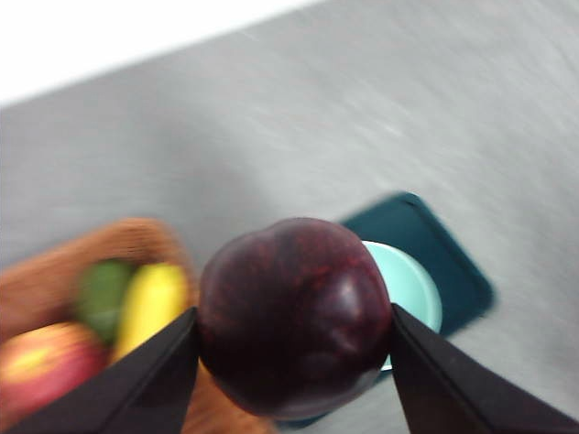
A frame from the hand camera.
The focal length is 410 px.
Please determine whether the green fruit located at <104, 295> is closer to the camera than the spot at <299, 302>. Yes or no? no
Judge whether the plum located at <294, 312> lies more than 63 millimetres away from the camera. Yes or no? yes
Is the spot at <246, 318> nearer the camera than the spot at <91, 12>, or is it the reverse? the spot at <246, 318>
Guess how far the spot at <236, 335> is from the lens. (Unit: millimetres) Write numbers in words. one hundred one millimetres
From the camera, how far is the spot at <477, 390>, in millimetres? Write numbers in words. seventy-seven millimetres
